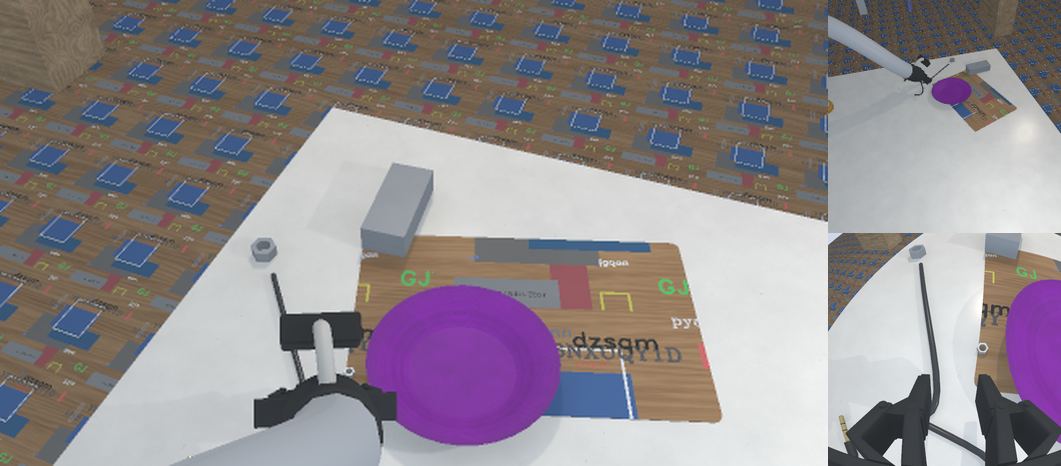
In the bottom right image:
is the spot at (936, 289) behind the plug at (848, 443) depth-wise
yes
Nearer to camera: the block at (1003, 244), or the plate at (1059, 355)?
Checking the block at (1003, 244) against the plate at (1059, 355), the one with less depth is the plate.
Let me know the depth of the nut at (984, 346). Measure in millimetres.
The nut at (984, 346) lies at roughly 142 mm from the camera.
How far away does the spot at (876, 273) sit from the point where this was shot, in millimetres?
From the lens, the spot at (876, 273) is about 219 mm away.
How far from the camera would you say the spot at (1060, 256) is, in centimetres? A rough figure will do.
Measured from the camera, the spot at (1060, 256) is 19 cm away.
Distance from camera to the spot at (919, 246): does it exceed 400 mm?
no
